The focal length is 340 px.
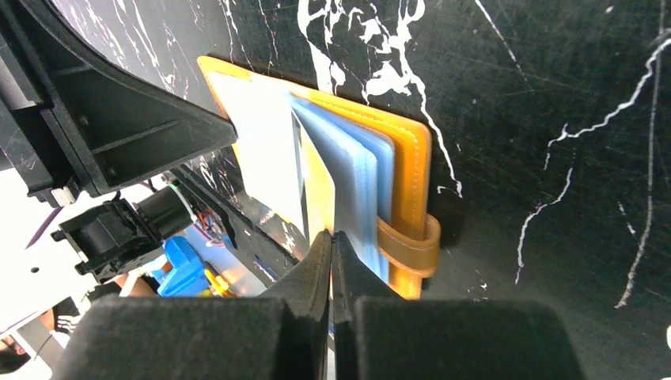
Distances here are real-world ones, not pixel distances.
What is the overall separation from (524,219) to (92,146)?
7.80 inches

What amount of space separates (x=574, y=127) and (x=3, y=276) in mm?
474

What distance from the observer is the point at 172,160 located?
20.5 centimetres

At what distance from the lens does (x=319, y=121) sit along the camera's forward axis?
137 millimetres

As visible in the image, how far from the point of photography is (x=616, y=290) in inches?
3.86

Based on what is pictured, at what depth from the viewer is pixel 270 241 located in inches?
13.60

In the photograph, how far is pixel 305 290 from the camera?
8.1 centimetres

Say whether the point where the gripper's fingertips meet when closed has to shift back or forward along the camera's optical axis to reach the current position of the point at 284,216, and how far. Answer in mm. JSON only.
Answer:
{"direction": "forward", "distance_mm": 79}

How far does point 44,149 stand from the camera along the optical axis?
0.158m

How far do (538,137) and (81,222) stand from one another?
0.449m

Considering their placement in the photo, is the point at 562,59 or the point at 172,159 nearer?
the point at 562,59

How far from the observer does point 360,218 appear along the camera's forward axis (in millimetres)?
135

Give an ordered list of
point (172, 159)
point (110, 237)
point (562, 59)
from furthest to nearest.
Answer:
point (110, 237) → point (172, 159) → point (562, 59)

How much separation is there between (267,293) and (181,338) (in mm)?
51

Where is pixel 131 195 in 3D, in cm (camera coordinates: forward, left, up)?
(46.6, 27.9, -0.3)

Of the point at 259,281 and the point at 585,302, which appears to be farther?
the point at 259,281

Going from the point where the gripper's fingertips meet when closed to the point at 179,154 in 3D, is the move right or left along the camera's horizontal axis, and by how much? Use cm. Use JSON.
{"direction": "left", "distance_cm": 9.3}

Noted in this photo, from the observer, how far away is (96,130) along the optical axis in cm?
18.0

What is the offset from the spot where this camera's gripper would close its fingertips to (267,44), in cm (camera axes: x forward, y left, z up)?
(0.3, 2.9, 8.5)

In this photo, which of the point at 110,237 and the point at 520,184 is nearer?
the point at 520,184

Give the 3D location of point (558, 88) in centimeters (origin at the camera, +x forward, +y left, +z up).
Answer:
(8.0, -5.2, 2.5)

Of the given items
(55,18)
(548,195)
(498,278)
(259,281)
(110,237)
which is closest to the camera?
(548,195)

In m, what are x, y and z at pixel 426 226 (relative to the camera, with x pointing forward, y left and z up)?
(0.135, -0.036, -0.013)

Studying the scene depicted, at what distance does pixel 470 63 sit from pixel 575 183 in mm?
42

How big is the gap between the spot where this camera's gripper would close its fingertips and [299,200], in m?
0.051

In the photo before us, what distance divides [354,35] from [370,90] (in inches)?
0.77

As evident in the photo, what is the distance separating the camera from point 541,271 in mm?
114
